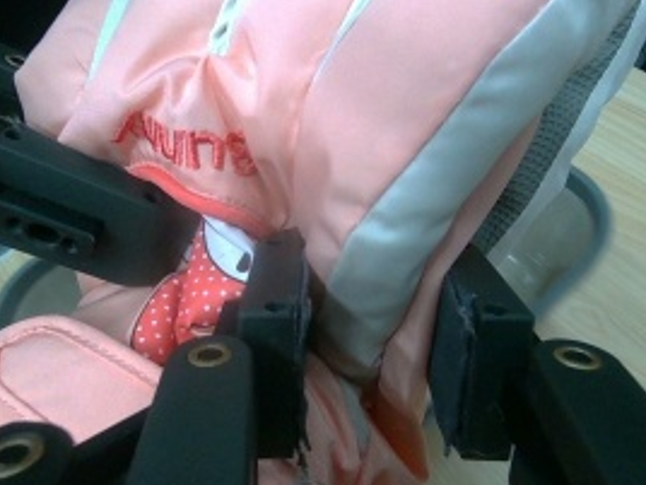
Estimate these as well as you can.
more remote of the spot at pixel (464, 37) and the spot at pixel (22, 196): spot at pixel (22, 196)
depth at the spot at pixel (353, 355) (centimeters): 9.5
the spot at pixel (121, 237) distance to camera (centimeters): 8.7
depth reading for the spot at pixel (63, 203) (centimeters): 9.2
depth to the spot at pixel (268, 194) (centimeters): 9.5
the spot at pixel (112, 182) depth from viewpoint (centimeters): 8.7
